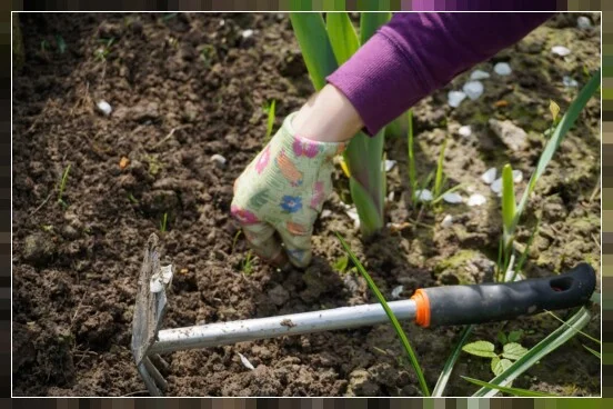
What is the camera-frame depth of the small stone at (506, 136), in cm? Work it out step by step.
Edge pixels: (491, 118), (523, 149)
Actual span parallel to the image plane ≈ 3.9 cm
Apparent span = √((523 - 491)² + (149 - 118)²) = 45 px
Focal length ≈ 1310 px
Depth = focal length · actual span / apparent span = 1310 · 3.9 / 45 = 113.5 cm
